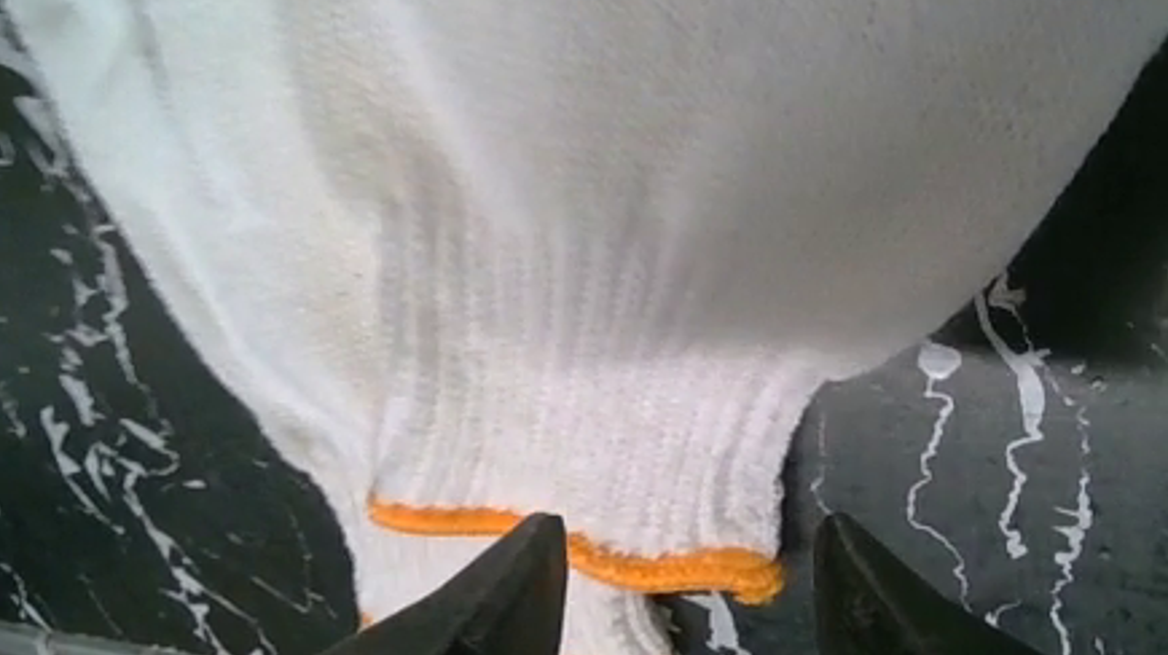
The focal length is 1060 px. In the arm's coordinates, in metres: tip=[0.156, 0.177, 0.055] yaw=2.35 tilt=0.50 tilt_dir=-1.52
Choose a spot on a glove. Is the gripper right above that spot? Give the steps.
Glove: pixel (541, 106)
Going straight down, the gripper lands at: (770, 418)
Gap right in the picture ≈ -0.037 m
Gap up in the picture ≈ 0.049 m
Picture right, in the arm's axes = (cos(yaw), sin(yaw)) = (cos(2.35), sin(2.35)) = (-0.703, 0.711)
Picture up, in the arm's axes = (-sin(yaw), cos(yaw)) = (-0.711, -0.703)
Move = gap right × picture right + gap up × picture up = -0.037 × (-0.703, 0.711) + 0.049 × (-0.711, -0.703) = (-0.009, -0.061) m
New position = tip + move = (0.156, 0.177) + (-0.009, -0.061) = (0.147, 0.116) m
Distance to move = √((-0.009)² + (-0.061)²) = 0.062 m
Lined up (within 0.02 m)? 0.062 ≥ 0.02, so no
